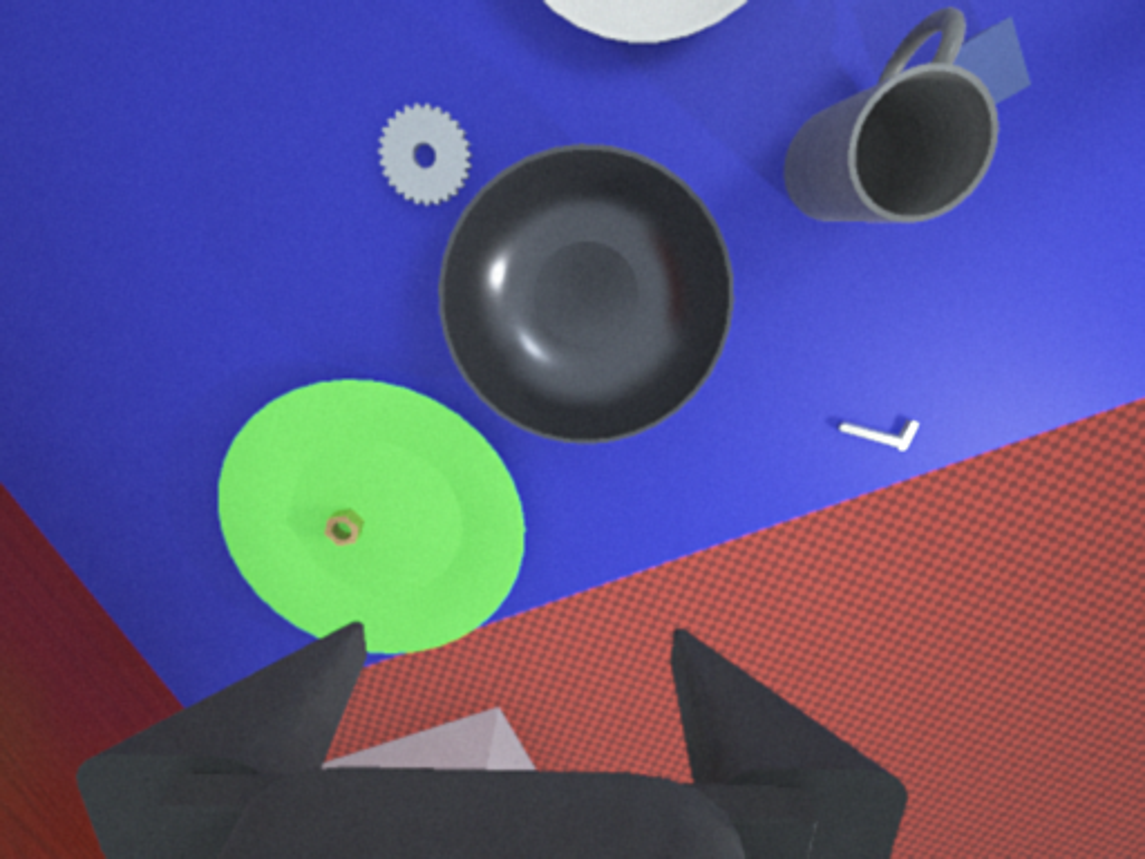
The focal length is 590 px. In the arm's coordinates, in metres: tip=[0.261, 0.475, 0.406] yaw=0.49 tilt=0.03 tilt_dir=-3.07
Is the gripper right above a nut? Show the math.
Nut: pixel (338, 531)
Going straight down, the gripper lands at: (569, 348)
Error right in the image ≈ -0.188 m
Error up in the image ≈ -0.158 m
Image right, in the arm's axes = (cos(yaw), sin(yaw)) = (cos(0.49), sin(0.49)) = (0.882, 0.471)
Image up, in the arm's axes = (-sin(yaw), cos(yaw)) = (-0.471, 0.882)
Move = error right × image right + error up × image up = -0.188 × (0.882, 0.471) + (-0.158) × (-0.471, 0.882) = (-0.091, -0.228) m
Target = tip + move = (0.261, 0.475) + (-0.091, -0.228) = (0.170, 0.247) m
Length of the move = √((-0.091)² + (-0.228)²) = 0.245 m
Lined up (within 0.02 m)? 0.245 ≥ 0.02, so no
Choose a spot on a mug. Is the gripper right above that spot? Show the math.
Mug: pixel (900, 139)
Going straight down, the gripper lands at: (569, 348)
Error right in the image ≈ 0.205 m
Error up in the image ≈ 0.142 m
Image right, in the arm's axes = (cos(yaw), sin(yaw)) = (cos(0.49), sin(0.49)) = (0.882, 0.471)
Image up, in the arm's axes = (-sin(yaw), cos(yaw)) = (-0.471, 0.882)
Move = error right × image right + error up × image up = 0.205 × (0.882, 0.471) + 0.142 × (-0.471, 0.882) = (0.114, 0.222) m
Target = tip + move = (0.261, 0.475) + (0.114, 0.222) = (0.375, 0.697) m
Length of the move = √(0.114² + 0.222²) = 0.250 m
Lined up (within 0.02 m)? 0.250 ≥ 0.02, so no
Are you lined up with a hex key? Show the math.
Hex key: pixel (879, 435)
Going straight down, the gripper lands at: (569, 348)
Error right in the image ≈ 0.236 m
Error up in the image ≈ -0.058 m
Image right, in the arm's axes = (cos(yaw), sin(yaw)) = (cos(0.49), sin(0.49)) = (0.882, 0.471)
Image up, in the arm's axes = (-sin(yaw), cos(yaw)) = (-0.471, 0.882)
Move = error right × image right + error up × image up = 0.236 × (0.882, 0.471) + (-0.058) × (-0.471, 0.882) = (0.235, 0.060) m
Target = tip + move = (0.261, 0.475) + (0.235, 0.060) = (0.496, 0.535) m
Length of the move = √(0.235² + 0.060²) = 0.243 m
Lined up (within 0.02 m)? 0.243 ≥ 0.02, so no
